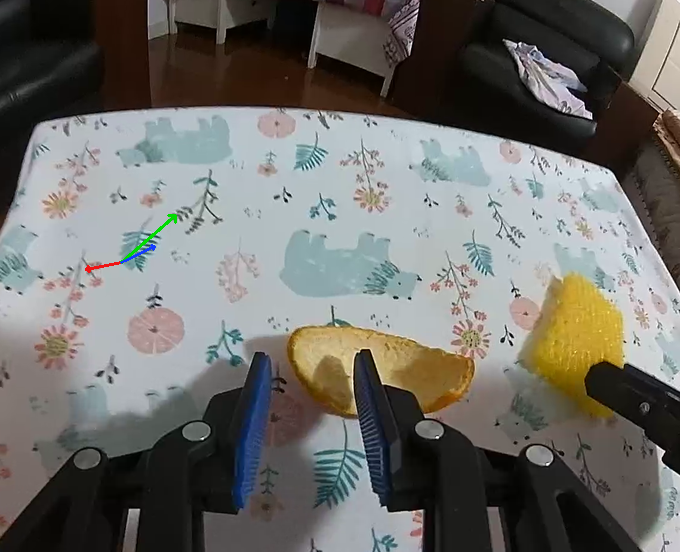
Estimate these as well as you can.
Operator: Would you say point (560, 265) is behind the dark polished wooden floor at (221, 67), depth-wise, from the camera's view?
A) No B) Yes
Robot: A) No
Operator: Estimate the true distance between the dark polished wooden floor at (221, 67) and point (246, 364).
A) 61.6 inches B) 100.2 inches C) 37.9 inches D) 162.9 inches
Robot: A) 61.6 inches
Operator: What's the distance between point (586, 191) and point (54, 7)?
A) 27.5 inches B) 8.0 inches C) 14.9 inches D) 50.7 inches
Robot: D) 50.7 inches
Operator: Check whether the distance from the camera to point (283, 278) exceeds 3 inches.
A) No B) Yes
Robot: B) Yes
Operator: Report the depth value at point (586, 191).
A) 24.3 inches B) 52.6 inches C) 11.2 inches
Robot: C) 11.2 inches
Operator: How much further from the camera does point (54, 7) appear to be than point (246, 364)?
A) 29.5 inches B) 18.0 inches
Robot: B) 18.0 inches
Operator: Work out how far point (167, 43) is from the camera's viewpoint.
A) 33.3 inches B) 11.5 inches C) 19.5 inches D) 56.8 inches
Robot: D) 56.8 inches
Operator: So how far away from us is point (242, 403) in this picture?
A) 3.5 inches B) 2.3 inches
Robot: A) 3.5 inches
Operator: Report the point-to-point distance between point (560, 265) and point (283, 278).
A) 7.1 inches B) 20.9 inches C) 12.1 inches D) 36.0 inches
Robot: A) 7.1 inches
